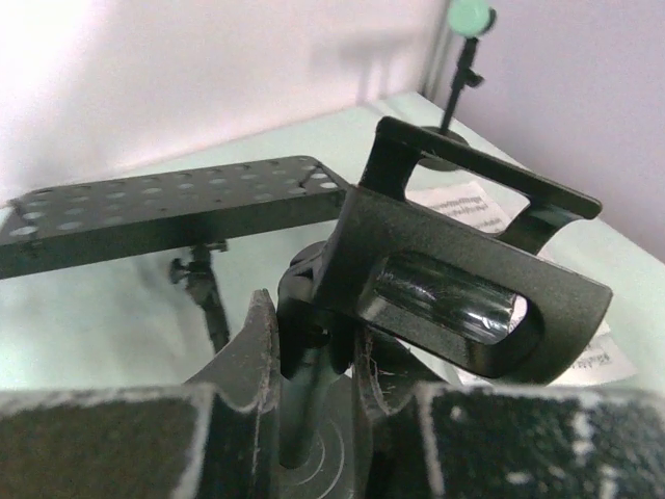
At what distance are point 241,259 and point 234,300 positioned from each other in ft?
0.207

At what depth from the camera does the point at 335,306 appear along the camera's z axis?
9.9 centimetres

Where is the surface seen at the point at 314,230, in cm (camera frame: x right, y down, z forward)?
(-2.5, -2.6, 60.3)

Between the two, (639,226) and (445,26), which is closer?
(639,226)

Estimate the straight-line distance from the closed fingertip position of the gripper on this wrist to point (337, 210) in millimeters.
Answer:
321

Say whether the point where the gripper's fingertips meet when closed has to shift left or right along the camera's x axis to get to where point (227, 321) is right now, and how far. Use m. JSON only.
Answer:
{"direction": "left", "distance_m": 0.104}

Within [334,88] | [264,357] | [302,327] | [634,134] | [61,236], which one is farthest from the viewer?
[334,88]

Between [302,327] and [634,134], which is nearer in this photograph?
[302,327]

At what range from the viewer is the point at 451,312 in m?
0.097

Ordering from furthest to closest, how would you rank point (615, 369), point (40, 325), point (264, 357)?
point (615, 369) > point (40, 325) > point (264, 357)

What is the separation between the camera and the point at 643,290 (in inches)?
23.29

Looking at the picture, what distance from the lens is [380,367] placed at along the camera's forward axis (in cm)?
8.6

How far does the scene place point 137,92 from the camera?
0.578 m

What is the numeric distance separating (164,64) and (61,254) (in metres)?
0.312

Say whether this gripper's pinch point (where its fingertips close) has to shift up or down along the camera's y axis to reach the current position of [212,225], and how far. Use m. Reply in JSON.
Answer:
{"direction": "up", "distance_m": 0.041}

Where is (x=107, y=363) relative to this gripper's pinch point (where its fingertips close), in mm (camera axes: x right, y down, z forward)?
(-223, 95, 293)

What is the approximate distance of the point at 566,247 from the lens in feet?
2.071

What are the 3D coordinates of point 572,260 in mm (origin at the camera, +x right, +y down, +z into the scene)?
(331, 15, 615)

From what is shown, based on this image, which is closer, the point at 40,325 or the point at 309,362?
the point at 309,362

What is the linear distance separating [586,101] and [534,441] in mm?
787

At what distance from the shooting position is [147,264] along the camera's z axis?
0.532 metres

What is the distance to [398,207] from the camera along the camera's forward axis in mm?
93

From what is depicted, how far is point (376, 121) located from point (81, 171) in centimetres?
48.2

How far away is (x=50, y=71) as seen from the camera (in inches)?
19.75

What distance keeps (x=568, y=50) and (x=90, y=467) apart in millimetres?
808

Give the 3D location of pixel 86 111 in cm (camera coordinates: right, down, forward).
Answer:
(-30.8, -17.2, 55.5)

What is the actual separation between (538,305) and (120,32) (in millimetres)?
583
